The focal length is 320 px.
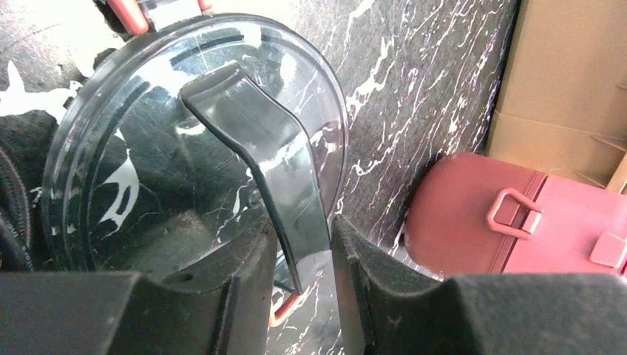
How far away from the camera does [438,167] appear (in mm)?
330

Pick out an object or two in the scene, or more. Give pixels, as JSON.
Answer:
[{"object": "smoky clear round lid", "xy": [133, 170]}]

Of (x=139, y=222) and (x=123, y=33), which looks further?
(x=139, y=222)

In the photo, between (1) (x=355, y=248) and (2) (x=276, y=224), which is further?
(2) (x=276, y=224)

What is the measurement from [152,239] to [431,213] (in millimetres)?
259

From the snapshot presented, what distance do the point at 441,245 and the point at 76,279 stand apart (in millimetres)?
320

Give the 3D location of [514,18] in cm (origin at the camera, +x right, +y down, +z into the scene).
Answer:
(25.7, -20.2, 39.2)

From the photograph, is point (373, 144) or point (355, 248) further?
point (373, 144)

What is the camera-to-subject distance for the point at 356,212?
258mm

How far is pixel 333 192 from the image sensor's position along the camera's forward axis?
0.718 feet

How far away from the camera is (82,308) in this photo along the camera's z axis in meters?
0.031

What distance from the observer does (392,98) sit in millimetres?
237

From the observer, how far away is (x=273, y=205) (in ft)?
0.379

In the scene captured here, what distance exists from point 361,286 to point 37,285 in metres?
0.054

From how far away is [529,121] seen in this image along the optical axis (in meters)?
0.431

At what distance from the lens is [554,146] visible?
0.423m

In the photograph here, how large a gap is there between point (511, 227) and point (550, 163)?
250mm

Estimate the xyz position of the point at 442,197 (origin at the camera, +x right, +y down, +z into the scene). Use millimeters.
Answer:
(130, 17, 307)
